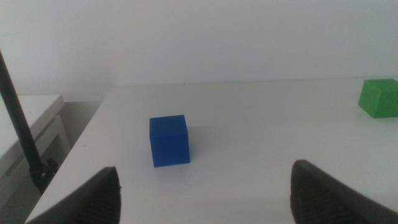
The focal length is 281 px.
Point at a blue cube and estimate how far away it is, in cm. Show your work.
Location: (169, 140)
Edge pixels: (166, 117), (171, 165)
Size in the image = √((171 − 166)² + (165 − 117)²) = 48 px
Physical size ≈ 6.7 cm
Depth = focal length × physical size ÷ size in the image = 281 × 6.7 ÷ 48 = 39.2 cm
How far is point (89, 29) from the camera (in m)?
0.589
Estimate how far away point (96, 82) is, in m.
0.646
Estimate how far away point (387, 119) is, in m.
0.463
